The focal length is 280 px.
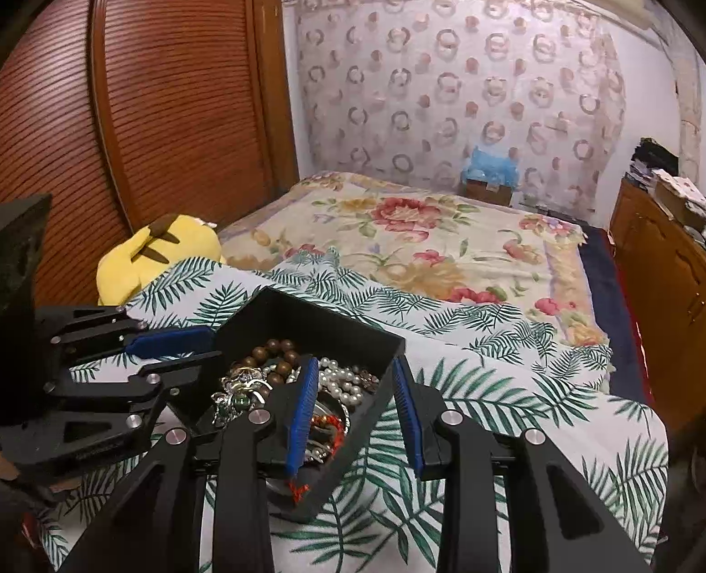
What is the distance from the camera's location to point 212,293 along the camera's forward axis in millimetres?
320

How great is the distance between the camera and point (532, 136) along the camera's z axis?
1.351 meters

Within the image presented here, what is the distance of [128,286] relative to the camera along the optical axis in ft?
1.572

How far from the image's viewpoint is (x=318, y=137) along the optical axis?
200.8 centimetres

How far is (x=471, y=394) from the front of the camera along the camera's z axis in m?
0.197

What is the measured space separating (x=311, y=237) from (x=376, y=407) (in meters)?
0.843

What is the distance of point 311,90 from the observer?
5.761ft

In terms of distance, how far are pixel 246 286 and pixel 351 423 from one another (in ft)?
0.699

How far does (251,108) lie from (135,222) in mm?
702

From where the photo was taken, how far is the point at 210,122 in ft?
2.760

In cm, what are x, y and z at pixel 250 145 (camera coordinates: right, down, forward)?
(-45.3, -62.6, 107.2)

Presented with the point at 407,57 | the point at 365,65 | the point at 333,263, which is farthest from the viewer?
the point at 365,65

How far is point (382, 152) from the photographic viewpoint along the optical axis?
6.208 ft

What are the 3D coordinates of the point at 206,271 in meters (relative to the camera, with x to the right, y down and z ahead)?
(-0.207, -0.022, 0.360)

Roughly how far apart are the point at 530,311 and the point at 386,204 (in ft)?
2.379

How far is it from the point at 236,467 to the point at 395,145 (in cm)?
207.7

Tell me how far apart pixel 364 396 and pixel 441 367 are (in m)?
0.070

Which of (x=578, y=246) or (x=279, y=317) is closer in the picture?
(x=279, y=317)

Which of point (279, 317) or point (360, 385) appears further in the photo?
point (279, 317)

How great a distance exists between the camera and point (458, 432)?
0.070 m

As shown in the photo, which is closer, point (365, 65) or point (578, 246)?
point (578, 246)

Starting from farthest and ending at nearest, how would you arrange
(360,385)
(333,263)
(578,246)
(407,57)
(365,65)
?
(365,65)
(407,57)
(578,246)
(333,263)
(360,385)

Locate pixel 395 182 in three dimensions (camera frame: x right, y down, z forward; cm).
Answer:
(31.4, -78.3, 199.3)
